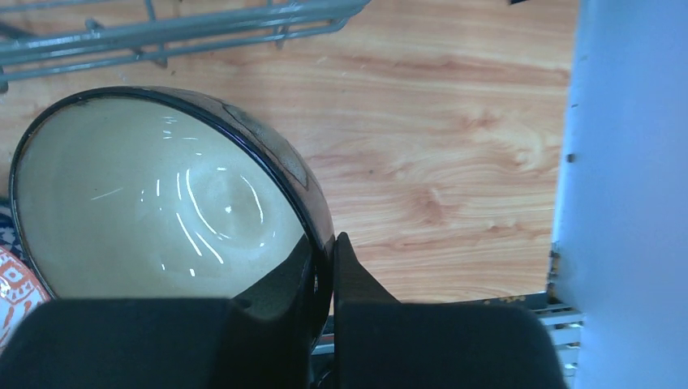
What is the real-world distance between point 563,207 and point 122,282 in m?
0.495

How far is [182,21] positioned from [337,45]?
5.24 inches

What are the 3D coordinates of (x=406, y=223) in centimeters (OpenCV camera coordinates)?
(6.9, 3.2, 36.7)

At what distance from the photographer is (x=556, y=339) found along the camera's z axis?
0.445m

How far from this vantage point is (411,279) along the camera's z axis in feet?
1.249

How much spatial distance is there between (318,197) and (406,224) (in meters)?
0.249

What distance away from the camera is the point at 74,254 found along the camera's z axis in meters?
0.154

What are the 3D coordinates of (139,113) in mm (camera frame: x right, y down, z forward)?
(-79, -31, 137)

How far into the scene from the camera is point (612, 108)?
15.65 inches

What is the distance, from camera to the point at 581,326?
44.7 cm

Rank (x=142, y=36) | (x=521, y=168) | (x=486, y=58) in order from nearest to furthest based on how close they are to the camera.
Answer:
(x=142, y=36)
(x=486, y=58)
(x=521, y=168)

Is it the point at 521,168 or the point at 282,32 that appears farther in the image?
the point at 521,168

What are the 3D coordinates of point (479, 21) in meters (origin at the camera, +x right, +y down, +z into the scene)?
(0.139, -0.171, 0.346)

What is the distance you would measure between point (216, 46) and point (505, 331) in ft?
1.065

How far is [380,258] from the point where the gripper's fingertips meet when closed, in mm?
229

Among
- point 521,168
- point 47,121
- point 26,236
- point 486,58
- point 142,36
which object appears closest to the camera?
point 47,121

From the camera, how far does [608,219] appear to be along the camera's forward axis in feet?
1.342

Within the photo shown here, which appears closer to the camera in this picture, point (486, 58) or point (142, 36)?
point (142, 36)

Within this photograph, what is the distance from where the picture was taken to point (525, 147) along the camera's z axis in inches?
15.03

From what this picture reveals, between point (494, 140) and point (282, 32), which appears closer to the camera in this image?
point (282, 32)

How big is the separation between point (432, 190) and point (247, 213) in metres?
0.240

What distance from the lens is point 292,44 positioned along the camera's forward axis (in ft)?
1.025

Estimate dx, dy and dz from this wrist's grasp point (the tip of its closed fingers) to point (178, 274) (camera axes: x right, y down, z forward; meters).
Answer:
(-0.075, 0.022, 0.025)

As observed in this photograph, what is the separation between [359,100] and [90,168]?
23.7 cm

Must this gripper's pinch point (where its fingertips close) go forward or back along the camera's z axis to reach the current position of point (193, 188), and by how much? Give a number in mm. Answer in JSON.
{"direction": "forward", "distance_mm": 22}

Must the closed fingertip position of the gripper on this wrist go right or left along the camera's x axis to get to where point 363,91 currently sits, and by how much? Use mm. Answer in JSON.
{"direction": "right", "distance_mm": 27}

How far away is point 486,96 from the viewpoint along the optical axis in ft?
1.185
